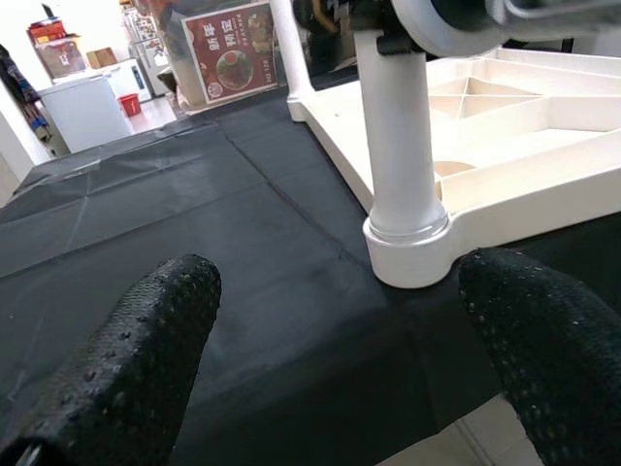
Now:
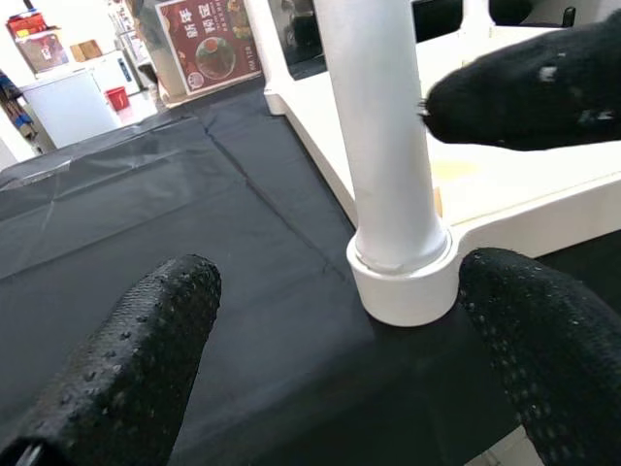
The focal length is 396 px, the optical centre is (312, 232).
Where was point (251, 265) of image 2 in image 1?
[275, 251]
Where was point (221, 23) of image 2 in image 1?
[242, 38]
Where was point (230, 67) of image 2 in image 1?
[248, 79]
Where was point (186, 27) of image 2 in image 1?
[209, 41]
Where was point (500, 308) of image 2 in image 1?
on the gripper
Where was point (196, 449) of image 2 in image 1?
[236, 391]
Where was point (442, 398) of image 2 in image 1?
[439, 359]
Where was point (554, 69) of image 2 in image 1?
moved
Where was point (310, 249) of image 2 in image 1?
[327, 239]
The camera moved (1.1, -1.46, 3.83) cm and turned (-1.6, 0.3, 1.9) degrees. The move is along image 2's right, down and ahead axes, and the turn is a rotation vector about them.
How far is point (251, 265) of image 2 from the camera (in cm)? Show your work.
Same point in image 1: (275, 251)
Lens distortion: small
With the camera's turn undone = (275, 251) rotated by (1.6, -0.3, -1.9) degrees = (273, 241)
Disparity in y = 241 − 265 = -24 px
Pixels from centre = 241 − 232 = 9 px
Depth = (focal length × move down − pixels from centre × move ahead) ÷ disparity = (396 × (-1.46) − 9 × 3.83) ÷ (-24) = (-578.16 − 34.47) ÷ (-24) = -612.63 ÷ (-24) = 25.5 cm
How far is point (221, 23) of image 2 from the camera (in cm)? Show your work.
Same point in image 1: (242, 38)
Lens distortion: small
With the camera's turn undone = (242, 38) rotated by (1.6, -0.3, -1.9) degrees = (232, 26)
Disparity in x = 232 − 221 = 11 px
Pixels from centre = 232 − 312 = -80 px
Depth = (focal length × move right − pixels from centre × move ahead) ÷ disparity = (396 × 1.1 − (-80) × 3.83) ÷ 11 = (435.6 − (-306.4)) ÷ 11 = 742 ÷ 11 = 67.5 cm
